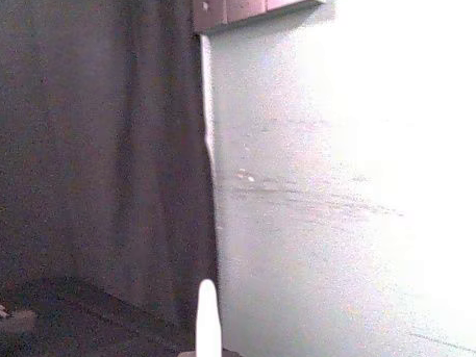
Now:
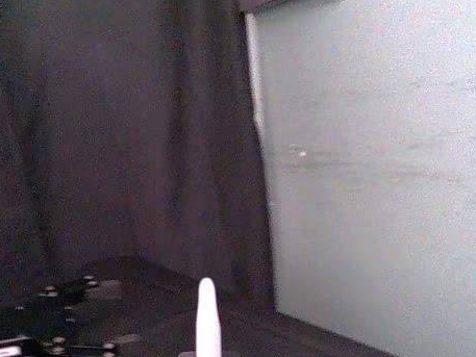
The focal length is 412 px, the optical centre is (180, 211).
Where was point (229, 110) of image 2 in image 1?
[180, 131]
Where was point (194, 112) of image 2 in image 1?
[143, 130]
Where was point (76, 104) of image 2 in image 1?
[16, 113]
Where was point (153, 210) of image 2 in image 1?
[95, 230]
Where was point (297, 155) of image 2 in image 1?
[246, 180]
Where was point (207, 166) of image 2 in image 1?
[155, 186]
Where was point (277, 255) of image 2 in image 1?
[223, 282]
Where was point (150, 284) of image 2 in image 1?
[83, 310]
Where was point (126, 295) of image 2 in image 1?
[55, 321]
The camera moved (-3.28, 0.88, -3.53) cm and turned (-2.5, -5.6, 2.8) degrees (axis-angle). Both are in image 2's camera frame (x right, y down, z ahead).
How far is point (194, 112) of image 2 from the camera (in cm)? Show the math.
In image 1: (143, 130)
Lens distortion: small
Corrected for the turn = (143, 130) rotated by (2.5, 5.6, -2.8) degrees = (179, 112)
Disparity in x = 179 − 194 = -15 px
Pixels from centre = 179 − 180 = -1 px
Depth = (focal length × move right − pixels from centre × move ahead) ÷ disparity = (412 × (-3.28) − (-1) × (-3.53)) ÷ (-15) = (-1351.36 − 3.53) ÷ (-15) = -1354.89 ÷ (-15) = 90.3 cm
